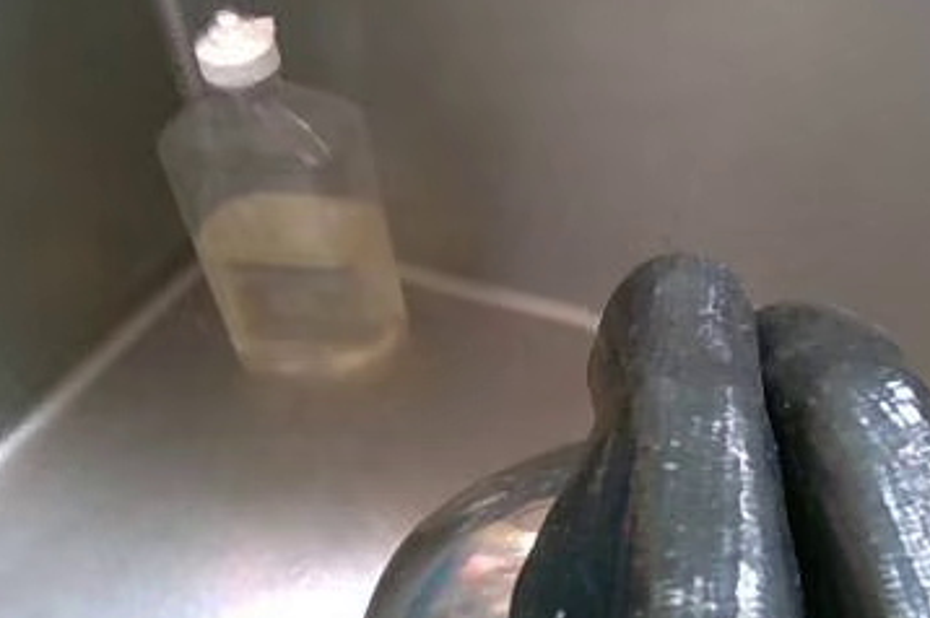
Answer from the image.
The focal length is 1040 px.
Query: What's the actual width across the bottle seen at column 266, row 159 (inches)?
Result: Approximately 3.1in
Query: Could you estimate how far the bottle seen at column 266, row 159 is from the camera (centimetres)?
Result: Approximately 39.5cm
